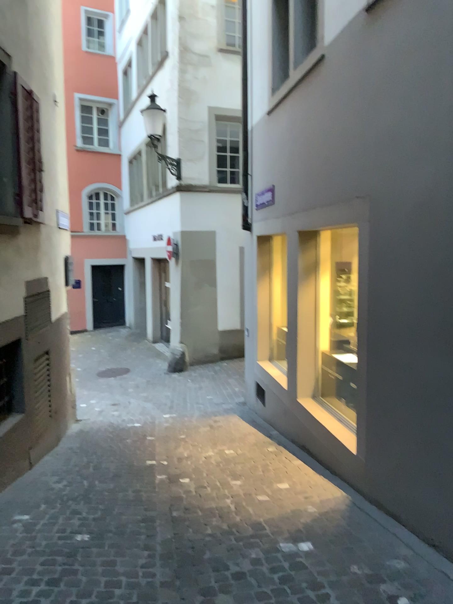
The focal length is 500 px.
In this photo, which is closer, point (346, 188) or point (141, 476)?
point (346, 188)

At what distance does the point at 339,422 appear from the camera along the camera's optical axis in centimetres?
435

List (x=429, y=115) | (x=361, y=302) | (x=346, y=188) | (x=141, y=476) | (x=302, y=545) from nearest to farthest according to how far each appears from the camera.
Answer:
(x=429, y=115) → (x=302, y=545) → (x=361, y=302) → (x=346, y=188) → (x=141, y=476)

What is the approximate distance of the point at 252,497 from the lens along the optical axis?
3.74m

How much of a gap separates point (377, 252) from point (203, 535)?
2.13 meters

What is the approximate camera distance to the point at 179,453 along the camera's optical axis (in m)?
4.86

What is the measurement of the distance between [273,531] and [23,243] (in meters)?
3.01

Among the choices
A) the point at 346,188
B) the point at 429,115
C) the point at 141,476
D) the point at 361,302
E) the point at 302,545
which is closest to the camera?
the point at 429,115

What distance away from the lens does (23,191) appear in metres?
4.41

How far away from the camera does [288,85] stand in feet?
16.0

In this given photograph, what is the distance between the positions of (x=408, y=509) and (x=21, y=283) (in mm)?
3395

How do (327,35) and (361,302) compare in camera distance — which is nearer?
(361,302)

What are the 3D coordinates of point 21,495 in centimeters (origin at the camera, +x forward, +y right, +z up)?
(375, -153, -150)

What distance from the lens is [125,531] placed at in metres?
3.21

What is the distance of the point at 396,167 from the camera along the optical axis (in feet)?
10.0

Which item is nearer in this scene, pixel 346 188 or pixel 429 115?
pixel 429 115

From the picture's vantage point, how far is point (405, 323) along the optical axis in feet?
9.88

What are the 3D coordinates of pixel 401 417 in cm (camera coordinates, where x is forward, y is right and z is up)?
(306, 107, -75)

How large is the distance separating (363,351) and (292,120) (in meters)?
2.53

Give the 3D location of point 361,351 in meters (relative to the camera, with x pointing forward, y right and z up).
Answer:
(3.54, 0.95, -0.40)

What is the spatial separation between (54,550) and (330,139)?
3.50m

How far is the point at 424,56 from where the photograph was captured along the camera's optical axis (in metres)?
2.74

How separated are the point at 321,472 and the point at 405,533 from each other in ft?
4.06
